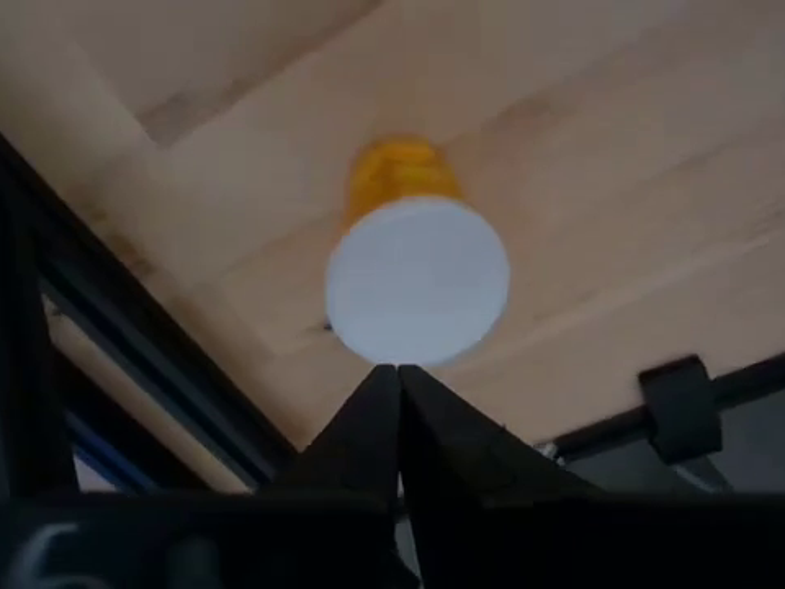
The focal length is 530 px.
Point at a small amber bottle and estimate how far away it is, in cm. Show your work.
Location: (412, 269)
Endpoints: (342, 236), (509, 278)
Span in pixels = √((509 - 342)² + (278 - 236)²) = 172 px
Real span ≈ 4.2 cm
Depth = focal length × real span / span in pixels = 530 × 4.2 / 172 = 12.9 cm
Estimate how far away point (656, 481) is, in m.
0.259
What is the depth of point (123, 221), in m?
0.194
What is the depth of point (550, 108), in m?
0.169
